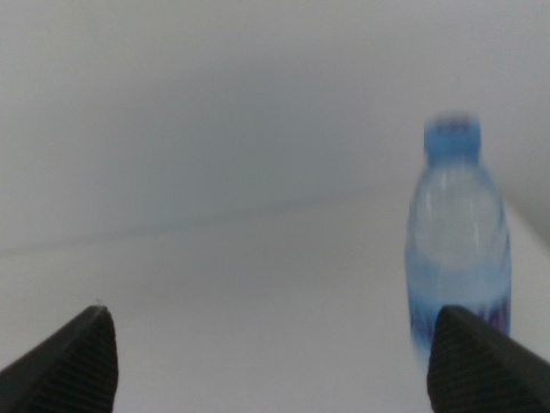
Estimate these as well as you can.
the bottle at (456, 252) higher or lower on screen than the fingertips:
higher
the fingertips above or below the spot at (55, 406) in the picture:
above
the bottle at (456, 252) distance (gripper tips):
22.5cm
